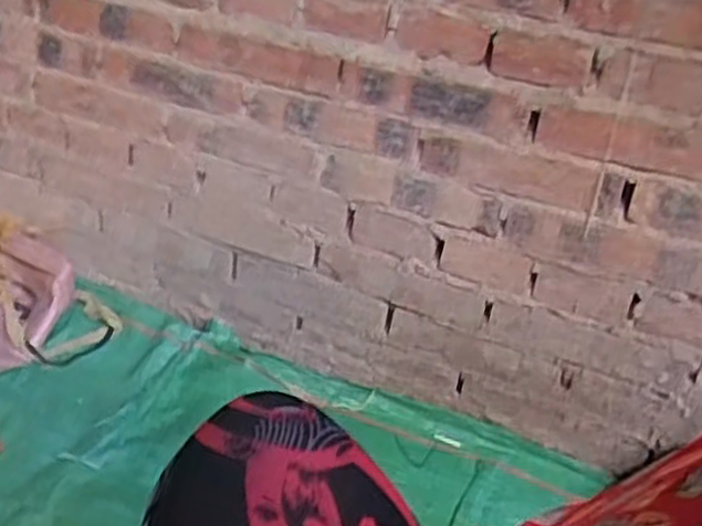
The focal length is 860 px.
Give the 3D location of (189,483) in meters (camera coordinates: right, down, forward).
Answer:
(-0.093, 0.128, 0.490)

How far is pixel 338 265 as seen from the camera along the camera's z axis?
126.0cm

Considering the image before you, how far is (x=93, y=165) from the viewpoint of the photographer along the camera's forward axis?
140.2cm

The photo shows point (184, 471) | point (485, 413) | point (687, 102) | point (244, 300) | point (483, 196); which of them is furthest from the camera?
point (244, 300)

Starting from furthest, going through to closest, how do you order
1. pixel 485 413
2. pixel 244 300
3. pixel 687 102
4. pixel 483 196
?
pixel 244 300, pixel 485 413, pixel 483 196, pixel 687 102

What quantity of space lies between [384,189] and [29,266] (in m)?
0.64

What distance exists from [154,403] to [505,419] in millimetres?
504

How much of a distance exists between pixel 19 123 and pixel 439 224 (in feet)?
2.48

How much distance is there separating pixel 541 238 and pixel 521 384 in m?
0.22

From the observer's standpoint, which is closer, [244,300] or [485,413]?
[485,413]

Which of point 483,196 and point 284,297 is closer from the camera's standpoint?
point 483,196

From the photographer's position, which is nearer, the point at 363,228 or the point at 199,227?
the point at 363,228

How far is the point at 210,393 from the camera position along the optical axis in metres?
1.27

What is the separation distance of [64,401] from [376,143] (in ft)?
1.93

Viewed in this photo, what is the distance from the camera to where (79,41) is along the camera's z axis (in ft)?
4.37

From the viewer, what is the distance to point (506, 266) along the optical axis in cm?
113.3

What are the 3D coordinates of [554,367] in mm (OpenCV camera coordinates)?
(264, 137, 1153)

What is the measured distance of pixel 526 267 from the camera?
1.12 m

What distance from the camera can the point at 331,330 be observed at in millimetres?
1313

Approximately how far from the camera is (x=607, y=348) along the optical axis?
1.11 m

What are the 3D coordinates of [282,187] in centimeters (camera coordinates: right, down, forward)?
(-10.1, -11.1, 126.5)

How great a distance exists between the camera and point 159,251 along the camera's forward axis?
1.42 meters

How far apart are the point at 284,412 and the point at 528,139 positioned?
0.65m
